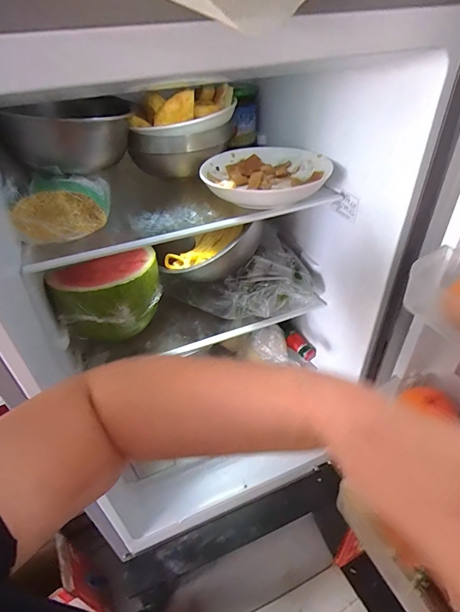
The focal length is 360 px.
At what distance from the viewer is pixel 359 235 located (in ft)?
1.715

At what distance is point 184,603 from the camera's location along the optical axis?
3.253 ft

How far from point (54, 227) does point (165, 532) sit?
602 mm

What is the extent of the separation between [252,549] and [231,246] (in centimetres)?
97.3

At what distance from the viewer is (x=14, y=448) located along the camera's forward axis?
236 mm

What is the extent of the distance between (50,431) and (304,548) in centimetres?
113.4

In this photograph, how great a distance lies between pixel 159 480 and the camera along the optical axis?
2.402 ft

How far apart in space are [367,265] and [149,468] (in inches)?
22.80

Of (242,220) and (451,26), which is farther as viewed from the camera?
(242,220)

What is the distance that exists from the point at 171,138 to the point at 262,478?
0.651 meters

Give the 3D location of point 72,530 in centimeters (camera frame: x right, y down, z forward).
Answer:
(-48.8, 69.5, 111.7)

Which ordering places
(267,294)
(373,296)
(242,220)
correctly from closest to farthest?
(242,220) < (373,296) < (267,294)

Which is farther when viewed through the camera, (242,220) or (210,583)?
(210,583)

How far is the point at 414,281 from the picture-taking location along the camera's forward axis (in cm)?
35.0

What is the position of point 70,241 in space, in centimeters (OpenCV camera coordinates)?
(-19.9, -8.1, 44.9)

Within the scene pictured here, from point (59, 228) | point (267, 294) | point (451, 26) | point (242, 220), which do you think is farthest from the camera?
point (267, 294)

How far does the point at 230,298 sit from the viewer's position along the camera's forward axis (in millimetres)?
597

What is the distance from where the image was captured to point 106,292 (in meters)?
0.494

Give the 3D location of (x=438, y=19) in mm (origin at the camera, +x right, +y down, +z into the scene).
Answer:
(183, -251, 317)

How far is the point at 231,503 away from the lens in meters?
0.722

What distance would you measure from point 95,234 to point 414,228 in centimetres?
39.9

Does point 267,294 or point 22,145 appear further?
point 267,294

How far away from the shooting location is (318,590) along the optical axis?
1.082 m
